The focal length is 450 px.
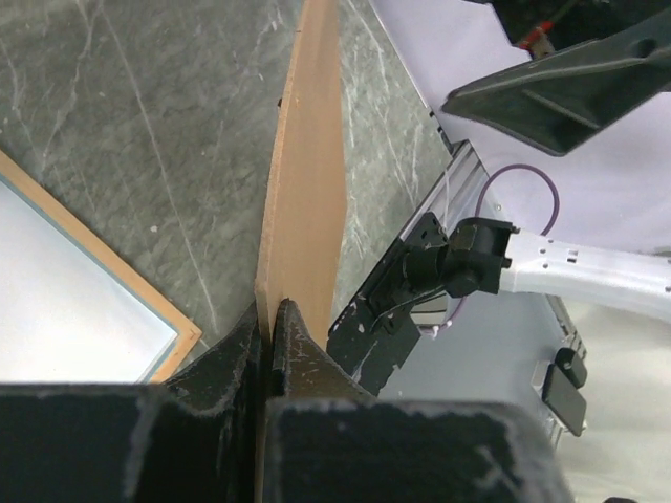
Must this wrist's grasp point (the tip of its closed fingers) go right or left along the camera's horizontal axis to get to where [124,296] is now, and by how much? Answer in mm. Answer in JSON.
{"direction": "left", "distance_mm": 166}

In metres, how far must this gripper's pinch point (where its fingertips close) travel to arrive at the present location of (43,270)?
0.290

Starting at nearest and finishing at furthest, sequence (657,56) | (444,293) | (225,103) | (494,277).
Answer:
(657,56) < (225,103) < (494,277) < (444,293)

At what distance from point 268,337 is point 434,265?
510 millimetres

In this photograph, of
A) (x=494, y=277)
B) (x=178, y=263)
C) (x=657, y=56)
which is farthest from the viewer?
(x=494, y=277)

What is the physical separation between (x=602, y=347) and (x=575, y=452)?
1.202 ft

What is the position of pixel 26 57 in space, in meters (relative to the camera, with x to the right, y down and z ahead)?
(-0.260, -0.164, 0.356)

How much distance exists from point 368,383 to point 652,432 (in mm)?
888

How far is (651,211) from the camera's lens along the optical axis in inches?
29.10

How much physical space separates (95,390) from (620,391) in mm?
1277

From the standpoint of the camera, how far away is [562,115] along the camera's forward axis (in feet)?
0.787

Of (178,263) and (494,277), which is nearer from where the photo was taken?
(178,263)

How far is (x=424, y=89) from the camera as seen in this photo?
78.7cm

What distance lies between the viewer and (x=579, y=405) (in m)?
0.920

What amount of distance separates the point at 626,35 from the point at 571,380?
2.814 ft

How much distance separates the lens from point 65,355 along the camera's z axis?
13.74 inches

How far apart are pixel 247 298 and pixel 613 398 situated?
39.51 inches

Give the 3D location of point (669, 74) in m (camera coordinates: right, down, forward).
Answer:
(0.146, -0.078, 0.212)

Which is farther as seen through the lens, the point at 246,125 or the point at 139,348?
the point at 246,125

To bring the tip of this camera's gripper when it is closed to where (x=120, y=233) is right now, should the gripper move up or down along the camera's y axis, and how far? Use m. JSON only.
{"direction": "up", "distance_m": 0.035}

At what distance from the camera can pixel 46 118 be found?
14.21 inches

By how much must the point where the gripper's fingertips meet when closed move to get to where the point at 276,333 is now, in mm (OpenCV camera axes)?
(6, 2, -39)

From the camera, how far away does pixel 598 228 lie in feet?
2.644

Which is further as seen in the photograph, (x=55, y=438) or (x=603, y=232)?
(x=603, y=232)

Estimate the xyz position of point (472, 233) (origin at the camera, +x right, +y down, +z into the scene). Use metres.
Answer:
(0.161, -0.022, 0.555)

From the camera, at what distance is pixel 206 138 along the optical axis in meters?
0.463

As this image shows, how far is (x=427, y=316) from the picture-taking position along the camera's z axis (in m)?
0.658
